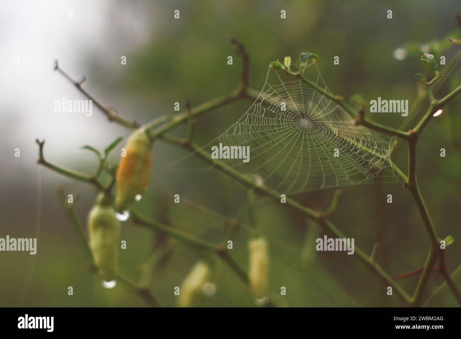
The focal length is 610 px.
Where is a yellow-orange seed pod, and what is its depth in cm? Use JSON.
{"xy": [104, 237], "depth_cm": 25.6}
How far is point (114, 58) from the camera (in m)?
0.444
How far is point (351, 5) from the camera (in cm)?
43.1
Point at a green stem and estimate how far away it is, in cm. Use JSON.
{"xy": [192, 242], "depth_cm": 29.0}
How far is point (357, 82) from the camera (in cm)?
41.4
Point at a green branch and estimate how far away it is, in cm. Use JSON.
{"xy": [96, 103], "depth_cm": 26.6}
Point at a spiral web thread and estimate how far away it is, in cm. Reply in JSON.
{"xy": [305, 139], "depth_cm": 33.6}
